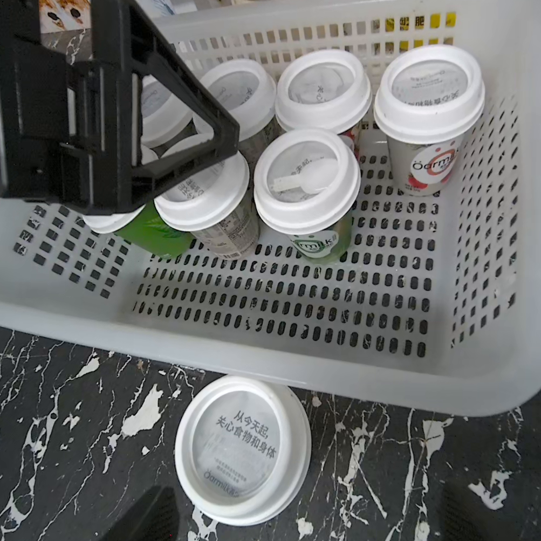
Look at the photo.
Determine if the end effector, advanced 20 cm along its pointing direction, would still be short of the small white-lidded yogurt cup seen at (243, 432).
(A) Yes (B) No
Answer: B
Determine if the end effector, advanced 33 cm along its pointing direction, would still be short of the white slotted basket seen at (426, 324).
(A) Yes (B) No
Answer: B
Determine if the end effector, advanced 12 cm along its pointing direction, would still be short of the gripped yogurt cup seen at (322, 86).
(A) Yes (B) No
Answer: A
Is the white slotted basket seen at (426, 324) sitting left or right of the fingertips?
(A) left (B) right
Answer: B
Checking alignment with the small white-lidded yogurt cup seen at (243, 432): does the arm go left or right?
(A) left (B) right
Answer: A
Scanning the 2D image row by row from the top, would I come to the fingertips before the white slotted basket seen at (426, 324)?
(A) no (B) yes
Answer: A
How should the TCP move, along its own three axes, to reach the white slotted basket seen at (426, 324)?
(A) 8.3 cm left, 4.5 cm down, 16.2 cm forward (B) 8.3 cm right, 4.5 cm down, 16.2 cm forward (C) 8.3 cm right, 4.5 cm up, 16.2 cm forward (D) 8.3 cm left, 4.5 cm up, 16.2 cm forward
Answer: B
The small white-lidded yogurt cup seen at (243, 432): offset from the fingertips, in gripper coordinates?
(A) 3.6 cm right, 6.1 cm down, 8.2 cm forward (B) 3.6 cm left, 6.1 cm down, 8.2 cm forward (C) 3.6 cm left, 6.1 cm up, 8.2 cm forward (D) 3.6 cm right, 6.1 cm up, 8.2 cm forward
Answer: B
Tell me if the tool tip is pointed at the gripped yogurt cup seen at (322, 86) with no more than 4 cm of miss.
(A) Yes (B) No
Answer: B
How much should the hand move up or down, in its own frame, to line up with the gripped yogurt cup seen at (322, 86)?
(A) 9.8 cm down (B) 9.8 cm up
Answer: B
